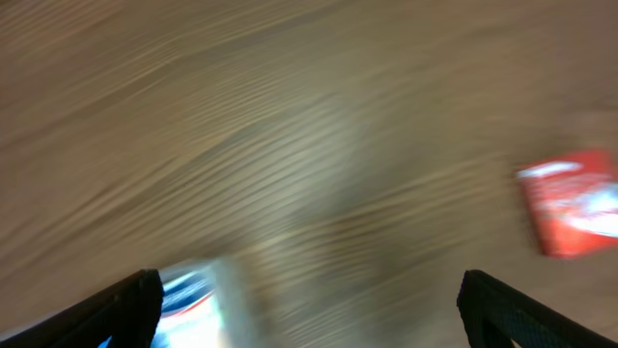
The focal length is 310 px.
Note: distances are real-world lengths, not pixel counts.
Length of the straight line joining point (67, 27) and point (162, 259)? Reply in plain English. Looks like 0.286 meters.
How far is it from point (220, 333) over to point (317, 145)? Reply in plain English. About 0.219 meters.
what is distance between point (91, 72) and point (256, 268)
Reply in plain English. Roughly 0.286 meters.
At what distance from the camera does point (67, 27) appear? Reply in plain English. The camera is 0.354 meters from point (67, 27).
